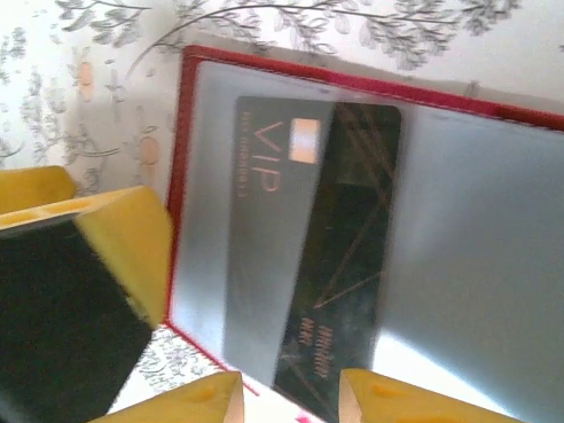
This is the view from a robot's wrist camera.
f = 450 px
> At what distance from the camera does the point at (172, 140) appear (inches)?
7
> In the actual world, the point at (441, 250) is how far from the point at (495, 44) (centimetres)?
5
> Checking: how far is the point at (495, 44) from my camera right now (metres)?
0.09
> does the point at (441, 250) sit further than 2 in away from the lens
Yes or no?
yes
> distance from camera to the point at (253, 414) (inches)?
6
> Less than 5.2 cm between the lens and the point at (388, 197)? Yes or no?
no
